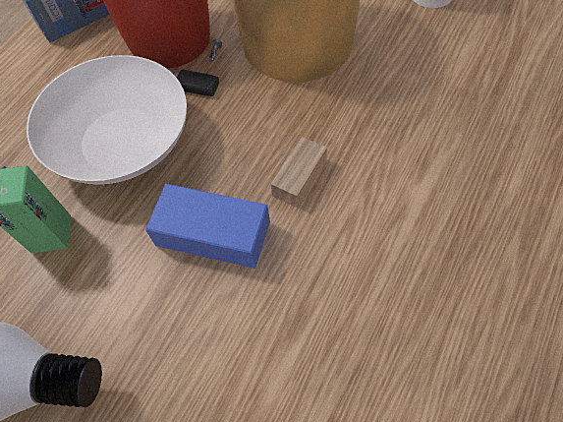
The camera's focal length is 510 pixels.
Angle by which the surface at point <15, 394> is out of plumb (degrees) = 38°
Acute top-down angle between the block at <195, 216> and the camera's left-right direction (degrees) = 15°
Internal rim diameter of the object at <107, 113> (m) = 0.103 m
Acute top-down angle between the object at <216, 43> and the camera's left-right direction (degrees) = 77°
